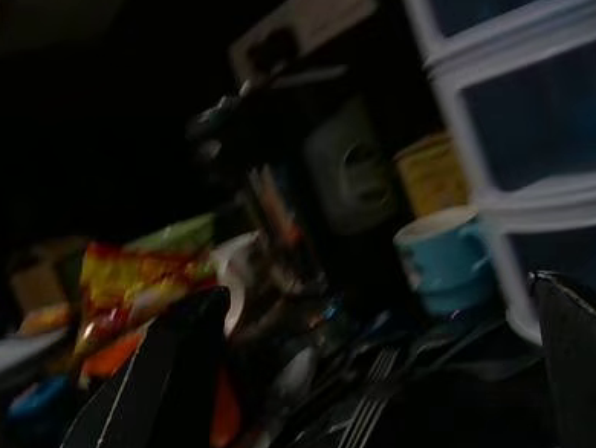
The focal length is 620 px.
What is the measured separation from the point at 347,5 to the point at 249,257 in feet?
1.249

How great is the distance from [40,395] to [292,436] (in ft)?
1.655

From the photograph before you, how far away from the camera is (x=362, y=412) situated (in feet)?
1.410

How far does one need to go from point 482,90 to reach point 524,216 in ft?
0.287

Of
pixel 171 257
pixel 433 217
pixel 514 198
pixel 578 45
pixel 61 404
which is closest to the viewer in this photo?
pixel 578 45

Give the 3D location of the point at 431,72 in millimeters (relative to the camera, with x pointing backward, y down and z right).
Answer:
(-423, -106, 93)

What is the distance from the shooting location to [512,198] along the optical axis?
0.395 metres

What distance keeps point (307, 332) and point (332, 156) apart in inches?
7.08

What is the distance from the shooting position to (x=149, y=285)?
1.000 meters

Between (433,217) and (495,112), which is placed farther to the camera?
(433,217)

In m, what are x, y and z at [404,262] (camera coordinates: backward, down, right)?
(-0.595, 0.036, 0.103)

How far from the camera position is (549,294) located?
0.329 ft

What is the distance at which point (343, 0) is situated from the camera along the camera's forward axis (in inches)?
32.38

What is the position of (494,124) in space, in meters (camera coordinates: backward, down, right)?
(-0.406, -0.067, 0.132)

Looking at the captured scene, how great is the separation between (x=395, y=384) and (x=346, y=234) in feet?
0.709

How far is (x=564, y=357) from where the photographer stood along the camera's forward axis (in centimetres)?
9.5

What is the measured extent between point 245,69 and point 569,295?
1.048 m

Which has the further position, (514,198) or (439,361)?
(439,361)

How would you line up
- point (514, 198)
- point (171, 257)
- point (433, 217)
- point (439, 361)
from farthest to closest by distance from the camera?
point (171, 257)
point (433, 217)
point (439, 361)
point (514, 198)

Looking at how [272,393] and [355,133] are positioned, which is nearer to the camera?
[272,393]

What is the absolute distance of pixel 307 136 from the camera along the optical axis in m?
0.628

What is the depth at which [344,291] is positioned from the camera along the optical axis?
2.074 feet

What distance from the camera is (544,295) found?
0.334ft
